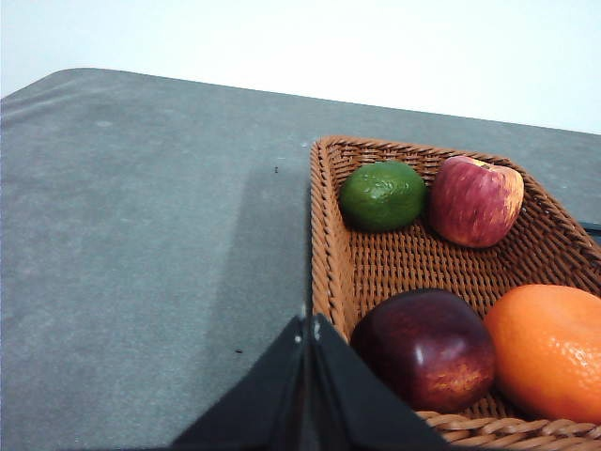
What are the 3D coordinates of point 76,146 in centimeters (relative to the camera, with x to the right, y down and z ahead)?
(-25.0, -8.3, 45.4)

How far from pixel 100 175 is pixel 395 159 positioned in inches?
11.07

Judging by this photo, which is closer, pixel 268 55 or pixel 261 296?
pixel 261 296

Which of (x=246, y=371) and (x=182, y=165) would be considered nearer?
(x=246, y=371)

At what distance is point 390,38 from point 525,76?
0.753ft

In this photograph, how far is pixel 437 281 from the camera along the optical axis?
0.322 m

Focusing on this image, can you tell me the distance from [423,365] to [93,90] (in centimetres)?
60.6

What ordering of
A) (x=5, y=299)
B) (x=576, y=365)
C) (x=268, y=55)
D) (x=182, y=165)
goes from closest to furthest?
1. (x=576, y=365)
2. (x=5, y=299)
3. (x=182, y=165)
4. (x=268, y=55)

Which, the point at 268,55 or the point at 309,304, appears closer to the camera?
the point at 309,304

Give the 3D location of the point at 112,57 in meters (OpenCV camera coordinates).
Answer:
(-0.318, -0.265, 0.681)

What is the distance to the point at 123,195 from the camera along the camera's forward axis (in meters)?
0.384

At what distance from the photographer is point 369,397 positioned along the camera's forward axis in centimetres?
8.2

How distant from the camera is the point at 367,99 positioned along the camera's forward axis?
28.03 inches

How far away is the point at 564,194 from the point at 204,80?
0.551 m

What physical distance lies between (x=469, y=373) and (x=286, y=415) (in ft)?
0.448

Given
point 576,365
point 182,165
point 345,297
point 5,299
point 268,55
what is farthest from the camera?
point 268,55

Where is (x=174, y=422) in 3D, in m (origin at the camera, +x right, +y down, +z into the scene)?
(-0.070, 0.099, 0.216)

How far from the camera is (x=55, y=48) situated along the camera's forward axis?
0.674 metres

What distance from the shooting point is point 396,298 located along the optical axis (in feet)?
0.709

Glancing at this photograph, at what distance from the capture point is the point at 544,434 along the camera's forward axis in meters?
0.168

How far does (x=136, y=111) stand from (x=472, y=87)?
0.516 metres

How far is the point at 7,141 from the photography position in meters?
0.442

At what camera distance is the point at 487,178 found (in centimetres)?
32.7
